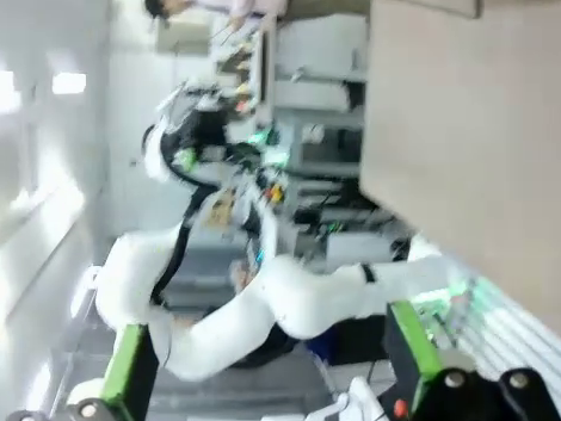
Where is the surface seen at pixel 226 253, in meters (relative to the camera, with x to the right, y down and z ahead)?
(-0.772, 0.617, 6.086)

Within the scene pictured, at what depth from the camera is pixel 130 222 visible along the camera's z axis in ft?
20.491

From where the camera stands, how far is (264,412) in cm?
335.1

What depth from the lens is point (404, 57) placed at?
804mm

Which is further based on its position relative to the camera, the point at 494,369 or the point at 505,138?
the point at 494,369

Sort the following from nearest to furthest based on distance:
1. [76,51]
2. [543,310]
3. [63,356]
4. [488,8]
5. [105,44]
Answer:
[543,310] < [488,8] < [63,356] < [76,51] < [105,44]

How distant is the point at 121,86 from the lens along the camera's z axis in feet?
17.478

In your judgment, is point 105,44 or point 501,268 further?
point 105,44

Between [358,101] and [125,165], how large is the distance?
3937 mm

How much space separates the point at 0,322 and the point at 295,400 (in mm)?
2446

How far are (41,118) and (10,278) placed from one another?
143.3 centimetres

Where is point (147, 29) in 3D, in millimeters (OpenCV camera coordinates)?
(-1719, -2358, 5058)

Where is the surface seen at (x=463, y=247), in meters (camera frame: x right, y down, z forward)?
(0.291, 0.060, 0.639)

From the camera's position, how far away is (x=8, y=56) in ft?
8.302

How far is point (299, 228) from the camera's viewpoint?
2634 millimetres

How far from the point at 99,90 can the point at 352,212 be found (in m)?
3.953

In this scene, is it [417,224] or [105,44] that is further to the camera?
[105,44]

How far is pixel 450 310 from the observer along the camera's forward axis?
0.859 metres

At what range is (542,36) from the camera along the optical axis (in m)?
0.439

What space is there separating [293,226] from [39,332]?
2259 millimetres

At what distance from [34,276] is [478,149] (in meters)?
3.354

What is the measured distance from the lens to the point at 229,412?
330.8 cm

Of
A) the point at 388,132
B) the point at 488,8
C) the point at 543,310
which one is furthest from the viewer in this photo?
the point at 388,132
